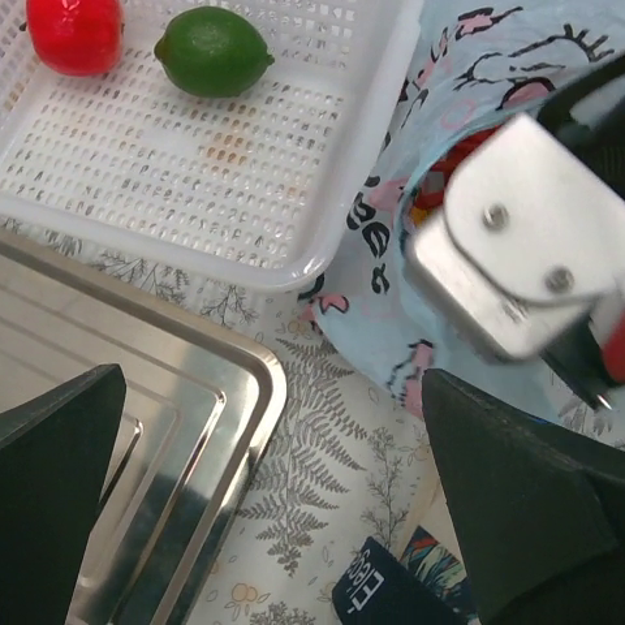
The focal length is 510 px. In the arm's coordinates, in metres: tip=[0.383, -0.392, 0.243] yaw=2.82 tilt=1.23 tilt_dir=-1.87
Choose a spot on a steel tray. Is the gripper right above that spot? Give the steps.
Steel tray: pixel (13, 345)
Going straight down, the gripper lands at: (298, 452)
Gap right in the image ≈ -0.217 m
Gap up in the image ≈ 0.078 m
Image right, in the arm's axes = (cos(yaw), sin(yaw)) = (cos(2.82), sin(2.82)) = (-0.949, 0.316)
Image up, in the arm's axes = (-sin(yaw), cos(yaw)) = (-0.316, -0.949)
Move = gap right * image right + gap up * image up = -0.217 * (-0.949, 0.316) + 0.078 * (-0.316, -0.949) = (0.181, -0.143) m
New position = tip + move = (0.383, -0.392) + (0.181, -0.143) = (0.564, -0.535) m
Length of the move = sqrt(0.181^2 + (-0.143)^2) = 0.231 m
Lined up (within 0.02 m)? 0.231 >= 0.02, so no
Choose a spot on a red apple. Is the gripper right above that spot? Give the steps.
Red apple: pixel (74, 29)
Going straight down, the gripper lands at: (298, 452)
Gap right in the image ≈ -0.169 m
Gap up in the image ≈ 0.313 m
Image right, in the arm's axes = (cos(yaw), sin(yaw)) = (cos(2.82), sin(2.82)) = (-0.949, 0.316)
Image up, in the arm's axes = (-sin(yaw), cos(yaw)) = (-0.316, -0.949)
Move = gap right * image right + gap up * image up = -0.169 * (-0.949, 0.316) + 0.313 * (-0.316, -0.949) = (0.061, -0.350) m
New position = tip + move = (0.383, -0.392) + (0.061, -0.350) = (0.444, -0.742) m
Length of the move = sqrt(0.061^2 + (-0.350)^2) = 0.355 m
Lined up (within 0.02 m)? 0.355 >= 0.02, so no
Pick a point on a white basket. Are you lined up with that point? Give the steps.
White basket: pixel (130, 156)
Going straight down, the gripper lands at: (298, 452)
Gap right in the image ≈ -0.138 m
Gap up in the image ≈ 0.239 m
Image right, in the arm's axes = (cos(yaw), sin(yaw)) = (cos(2.82), sin(2.82)) = (-0.949, 0.316)
Image up, in the arm's axes = (-sin(yaw), cos(yaw)) = (-0.316, -0.949)
Move = gap right * image right + gap up * image up = -0.138 * (-0.949, 0.316) + 0.239 * (-0.316, -0.949) = (0.055, -0.270) m
New position = tip + move = (0.383, -0.392) + (0.055, -0.270) = (0.438, -0.662) m
Length of the move = sqrt(0.055^2 + (-0.270)^2) = 0.276 m
Lined up (within 0.02 m)? 0.276 >= 0.02, so no
